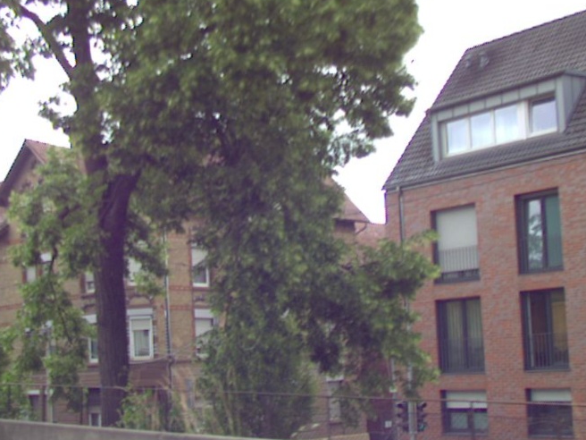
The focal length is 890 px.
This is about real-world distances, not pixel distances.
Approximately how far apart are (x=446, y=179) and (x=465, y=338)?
4.80 meters

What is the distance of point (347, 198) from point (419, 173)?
1629cm

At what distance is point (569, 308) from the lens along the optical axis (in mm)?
25361

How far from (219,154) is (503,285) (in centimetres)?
1690

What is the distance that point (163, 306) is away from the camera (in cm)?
1733

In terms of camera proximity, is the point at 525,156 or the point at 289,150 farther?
the point at 525,156

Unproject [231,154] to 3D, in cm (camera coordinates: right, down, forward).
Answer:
(-79, -80, 1142)

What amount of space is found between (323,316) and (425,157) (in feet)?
54.8

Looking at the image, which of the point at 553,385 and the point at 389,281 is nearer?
the point at 389,281

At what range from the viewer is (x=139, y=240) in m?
16.8

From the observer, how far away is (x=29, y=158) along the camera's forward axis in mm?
43030

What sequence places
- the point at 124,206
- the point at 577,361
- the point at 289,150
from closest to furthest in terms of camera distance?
the point at 289,150, the point at 124,206, the point at 577,361

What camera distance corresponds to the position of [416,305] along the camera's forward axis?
12903 millimetres

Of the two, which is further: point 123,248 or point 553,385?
point 553,385

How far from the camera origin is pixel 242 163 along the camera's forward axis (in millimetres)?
11367

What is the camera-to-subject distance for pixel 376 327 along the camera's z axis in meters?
12.8

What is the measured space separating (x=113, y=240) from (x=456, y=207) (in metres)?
16.5

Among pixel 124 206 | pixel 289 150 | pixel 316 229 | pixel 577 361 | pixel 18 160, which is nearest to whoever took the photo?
pixel 289 150

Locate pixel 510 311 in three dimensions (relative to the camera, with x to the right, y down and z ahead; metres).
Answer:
(6.32, 2.65, 26.62)

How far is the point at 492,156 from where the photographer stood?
91.3ft

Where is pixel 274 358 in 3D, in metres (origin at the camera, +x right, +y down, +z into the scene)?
(-0.27, 1.91, 12.63)

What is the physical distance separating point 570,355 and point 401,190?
7449 millimetres

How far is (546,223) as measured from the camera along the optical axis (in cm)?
2647
